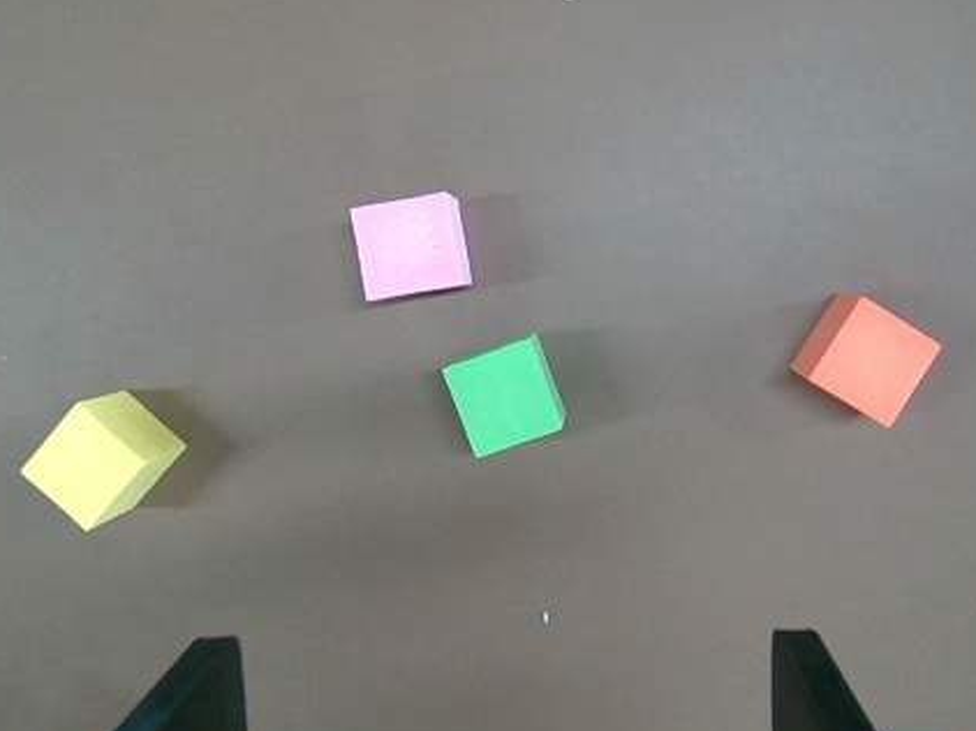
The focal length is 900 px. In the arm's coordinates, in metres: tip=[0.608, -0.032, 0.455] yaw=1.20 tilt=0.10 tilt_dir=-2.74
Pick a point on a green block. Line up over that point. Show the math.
Green block: pixel (507, 401)
Going straight down, the gripper lands at: (591, 377)
Offset right in the image ≈ -0.052 m
Offset up in the image ≈ -0.008 m
Image right, in the arm's axes = (cos(yaw), sin(yaw)) = (cos(1.20), sin(1.20)) = (0.362, 0.932)
Image up, in the arm's axes = (-sin(yaw), cos(yaw)) = (-0.932, 0.362)
Move = offset right × image right + offset up × image up = -0.052 × (0.362, 0.932) + (-0.008) × (-0.932, 0.362) = (-0.011, -0.051) m
New position = tip + move = (0.608, -0.032) + (-0.011, -0.051) = (0.597, -0.083) m
Length of the move = √((-0.011)² + (-0.051)²) = 0.052 m
Already lined up (within 0.02 m)? 0.052 ≥ 0.02, so no
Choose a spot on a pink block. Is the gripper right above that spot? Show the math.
Pink block: pixel (410, 239)
Going straight down, the gripper lands at: (591, 377)
Offset right in the image ≈ -0.111 m
Offset up in the image ≈ 0.095 m
Image right, in the arm's axes = (cos(yaw), sin(yaw)) = (cos(1.20), sin(1.20)) = (0.362, 0.932)
Image up, in the arm's axes = (-sin(yaw), cos(yaw)) = (-0.932, 0.362)
Move = offset right × image right + offset up × image up = -0.111 × (0.362, 0.932) + 0.095 × (-0.932, 0.362) = (-0.129, -0.069) m
New position = tip + move = (0.608, -0.032) + (-0.129, -0.069) = (0.479, -0.101) m
Length of the move = √((-0.129)² + (-0.069)²) = 0.146 m
Lined up (within 0.02 m)? 0.146 ≥ 0.02, so no
